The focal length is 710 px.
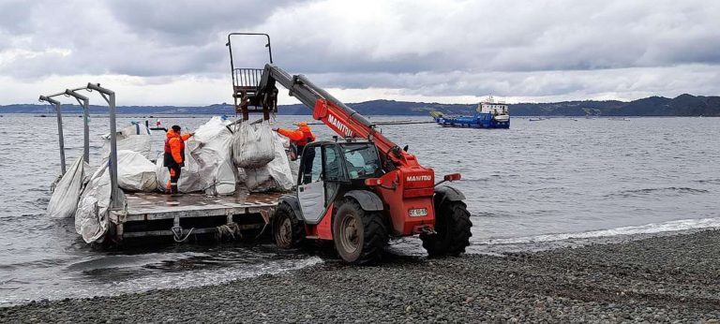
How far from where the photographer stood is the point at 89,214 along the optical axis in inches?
539

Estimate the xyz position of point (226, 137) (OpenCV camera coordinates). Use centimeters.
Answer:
(-309, -57, 1642)

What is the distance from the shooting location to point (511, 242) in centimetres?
1606

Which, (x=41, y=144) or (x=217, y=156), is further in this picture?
(x=41, y=144)

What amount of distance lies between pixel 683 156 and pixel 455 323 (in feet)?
163

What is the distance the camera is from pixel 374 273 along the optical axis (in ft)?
34.5

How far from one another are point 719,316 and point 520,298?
217 cm

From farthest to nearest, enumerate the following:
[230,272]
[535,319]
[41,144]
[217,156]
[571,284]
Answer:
1. [41,144]
2. [217,156]
3. [230,272]
4. [571,284]
5. [535,319]

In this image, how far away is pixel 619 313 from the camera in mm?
7863

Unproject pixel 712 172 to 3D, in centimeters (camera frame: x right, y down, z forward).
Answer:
(1858, 57, 3738)

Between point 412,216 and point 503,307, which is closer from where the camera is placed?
point 503,307

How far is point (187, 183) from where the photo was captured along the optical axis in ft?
53.6

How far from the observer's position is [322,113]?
12820 mm

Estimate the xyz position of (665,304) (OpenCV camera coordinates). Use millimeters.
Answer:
(3633, 1702, 8453)

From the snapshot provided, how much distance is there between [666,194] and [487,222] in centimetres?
1110

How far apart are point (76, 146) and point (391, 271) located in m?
54.8

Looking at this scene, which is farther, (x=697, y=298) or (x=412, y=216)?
(x=412, y=216)

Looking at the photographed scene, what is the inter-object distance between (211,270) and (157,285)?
1.28m

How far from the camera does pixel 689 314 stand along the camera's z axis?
784 centimetres

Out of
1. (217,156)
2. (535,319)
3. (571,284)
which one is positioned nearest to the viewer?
(535,319)

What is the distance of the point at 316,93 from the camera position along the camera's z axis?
519 inches

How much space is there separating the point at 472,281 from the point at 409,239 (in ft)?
18.2

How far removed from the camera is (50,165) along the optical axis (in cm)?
3831
